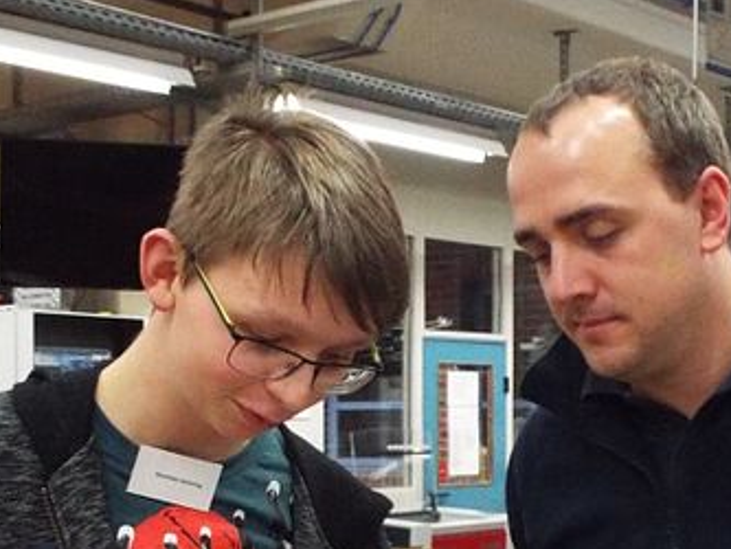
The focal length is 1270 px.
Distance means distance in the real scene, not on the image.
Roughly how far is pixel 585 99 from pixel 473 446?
273 inches

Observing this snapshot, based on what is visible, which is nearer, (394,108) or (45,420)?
(45,420)

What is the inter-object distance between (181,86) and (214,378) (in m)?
3.84

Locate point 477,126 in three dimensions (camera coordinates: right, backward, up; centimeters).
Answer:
(51, -581, 68)

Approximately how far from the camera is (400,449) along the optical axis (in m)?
6.66

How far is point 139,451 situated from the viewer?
1147 mm

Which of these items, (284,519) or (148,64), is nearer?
(284,519)

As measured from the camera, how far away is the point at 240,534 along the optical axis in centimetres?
120

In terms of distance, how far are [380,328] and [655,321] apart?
34cm

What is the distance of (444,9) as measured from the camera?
18.5 feet

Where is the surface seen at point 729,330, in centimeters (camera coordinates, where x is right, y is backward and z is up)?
(41, -140, -6)

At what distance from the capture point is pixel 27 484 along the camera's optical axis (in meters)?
1.09

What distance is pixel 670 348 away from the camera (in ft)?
4.45

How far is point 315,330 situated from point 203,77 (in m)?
4.18

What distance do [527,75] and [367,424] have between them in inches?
90.4

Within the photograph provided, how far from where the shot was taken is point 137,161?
11.5 ft

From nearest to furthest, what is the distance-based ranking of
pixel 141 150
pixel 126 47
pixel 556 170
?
pixel 556 170 < pixel 141 150 < pixel 126 47

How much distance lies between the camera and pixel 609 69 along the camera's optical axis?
1.37 m

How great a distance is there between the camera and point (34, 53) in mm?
4285

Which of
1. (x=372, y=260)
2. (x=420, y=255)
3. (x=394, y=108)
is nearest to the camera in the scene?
(x=372, y=260)

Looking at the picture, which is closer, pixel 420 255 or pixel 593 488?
pixel 593 488

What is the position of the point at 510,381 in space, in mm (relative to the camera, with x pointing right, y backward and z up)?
(965, -8439, -707)

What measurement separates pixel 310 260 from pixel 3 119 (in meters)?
5.57
